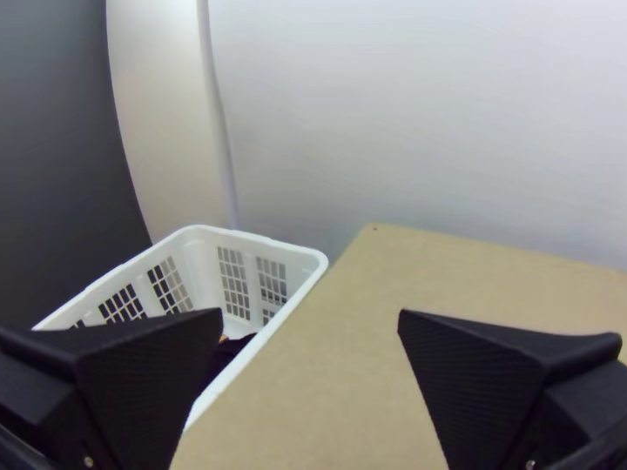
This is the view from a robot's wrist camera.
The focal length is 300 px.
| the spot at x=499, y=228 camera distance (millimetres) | 541 |
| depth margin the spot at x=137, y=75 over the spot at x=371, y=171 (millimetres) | 162 |
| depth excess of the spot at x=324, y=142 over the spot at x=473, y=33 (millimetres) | 253 |
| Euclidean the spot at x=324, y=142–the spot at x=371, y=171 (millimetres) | 124 |
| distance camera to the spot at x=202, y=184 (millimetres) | 880 |
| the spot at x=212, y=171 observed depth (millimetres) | 831 |
